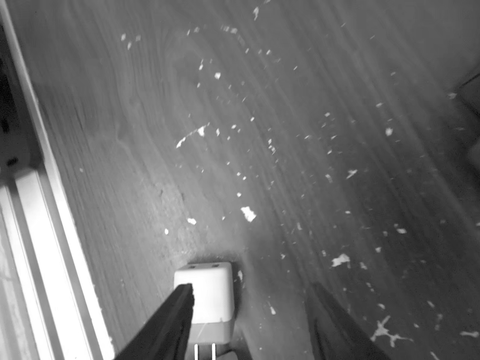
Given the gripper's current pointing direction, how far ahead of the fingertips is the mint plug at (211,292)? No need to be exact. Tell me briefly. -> 3 cm forward.
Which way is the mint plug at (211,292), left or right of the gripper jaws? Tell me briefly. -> I'm going with left.
